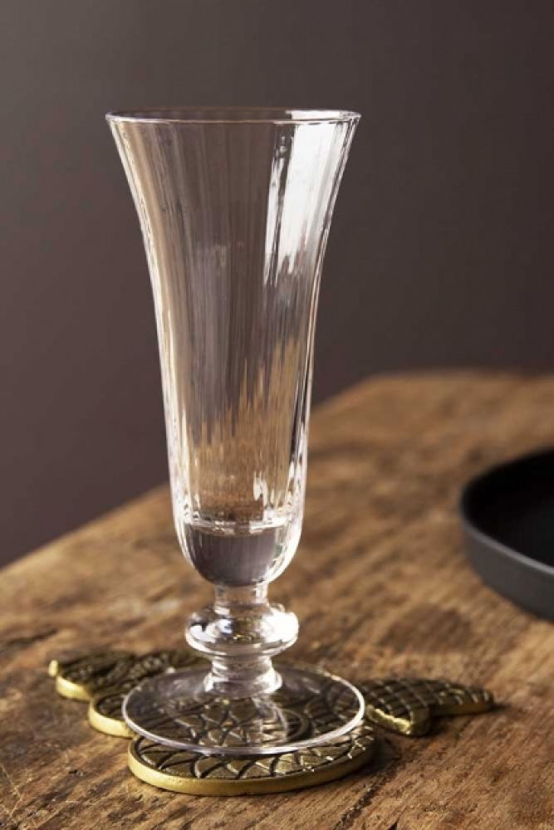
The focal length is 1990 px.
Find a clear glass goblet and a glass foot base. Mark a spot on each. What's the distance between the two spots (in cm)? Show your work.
Clear glass goblet: at (237, 402), depth ≈ 57.3 cm
Glass foot base: at (244, 717), depth ≈ 59.8 cm
Offset in the image plane ≈ 9.5 cm
Depth offset = 59.8 − 57.3 = 2.5 cm
Total distance = √(offset in the image plane² + depth offset²) = √(9.5² + 2.5²) = 9.8 cm
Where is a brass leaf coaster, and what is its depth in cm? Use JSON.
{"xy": [251, 769], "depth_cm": 56.7}
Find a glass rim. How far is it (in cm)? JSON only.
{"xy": [230, 116], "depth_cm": 56.6}
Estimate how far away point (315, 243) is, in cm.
56.9
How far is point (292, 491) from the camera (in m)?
0.590
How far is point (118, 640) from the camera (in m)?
0.689
